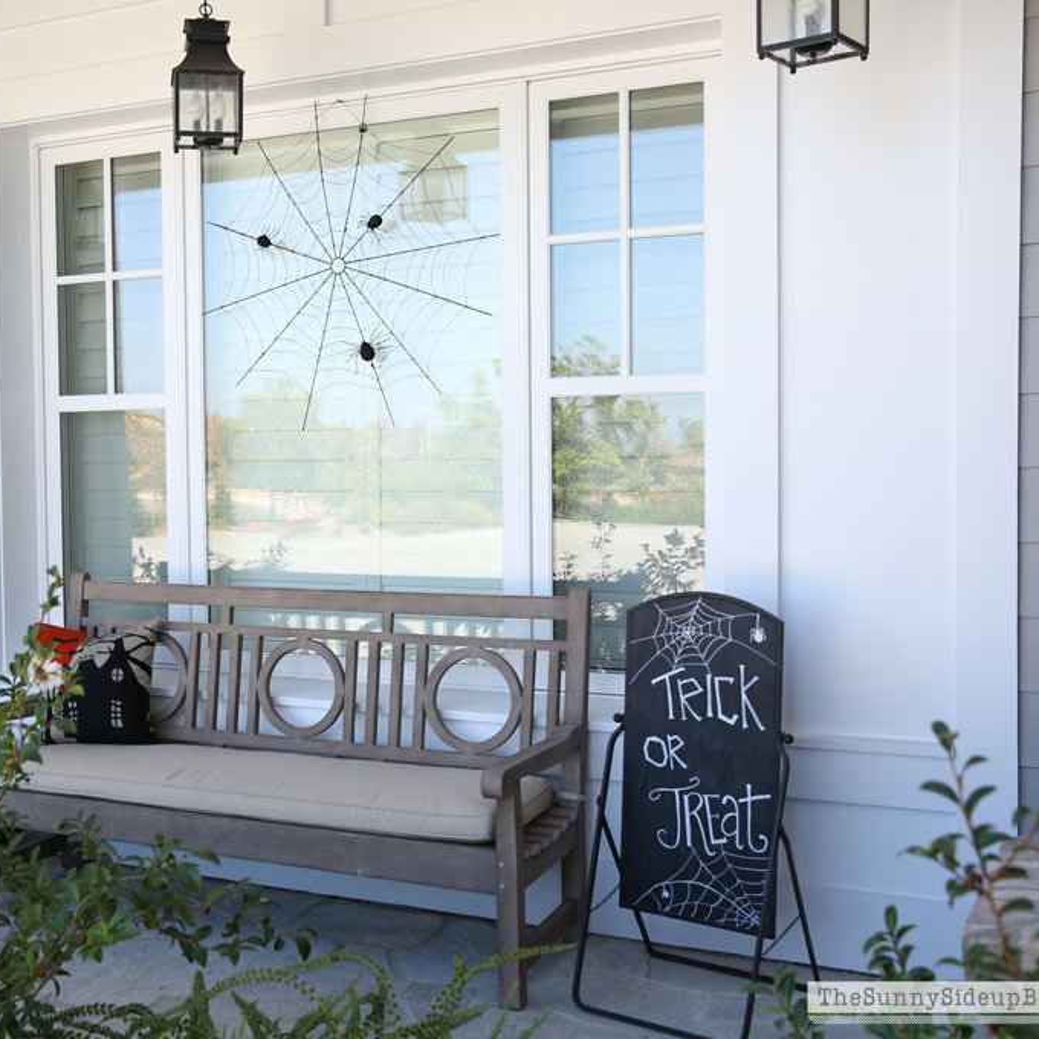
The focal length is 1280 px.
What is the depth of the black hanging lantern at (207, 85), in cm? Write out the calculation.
Opposite edges: (207, 0), (207, 150)
True size ≈ 39.1 cm
Apparent size = 150 - 0 = 150 px
Depth = focal length · true size / apparent size = 1280 · 39.1 / 150 = 333.7 cm
